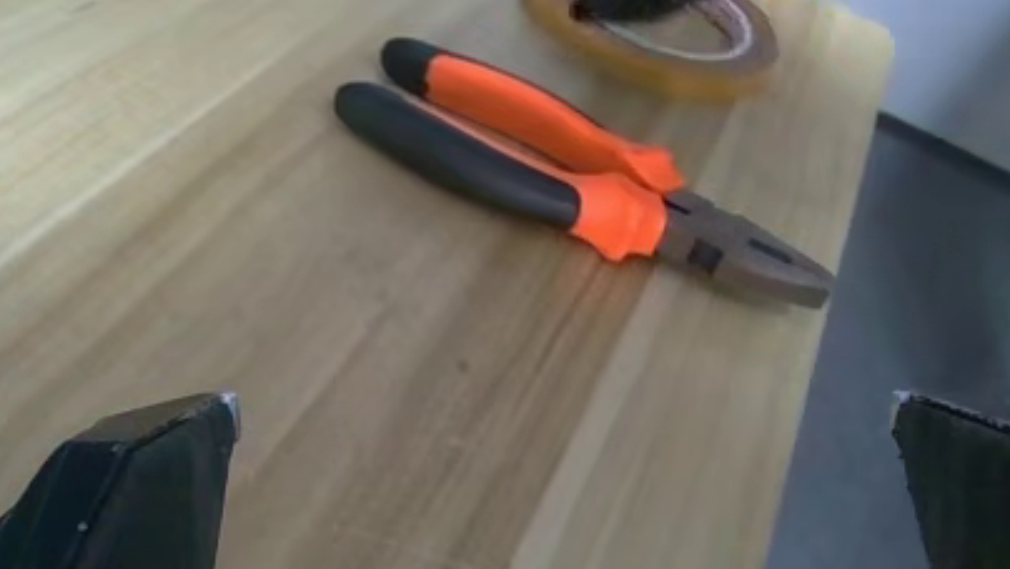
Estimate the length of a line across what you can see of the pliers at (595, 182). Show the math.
Physical size ≈ 16.2 cm
Endpoints: (371, 83), (829, 287)
Size in pixels = sqrt((829 - 371)^2 + (287 - 83)^2) = 501 px
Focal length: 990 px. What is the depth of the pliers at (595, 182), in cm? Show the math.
Distance from the camera = focal length * physical size / size in pixels = 990 * 16.2 / 501 = 32.0 cm
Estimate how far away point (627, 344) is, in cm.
29.3
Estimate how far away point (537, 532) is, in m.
0.240
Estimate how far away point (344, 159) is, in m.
0.314
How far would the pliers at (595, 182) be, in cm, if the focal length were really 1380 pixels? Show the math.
Distance from the camera = focal length * physical size / size in pixels = 1380 * 16.2 / 501 = 44.6 cm
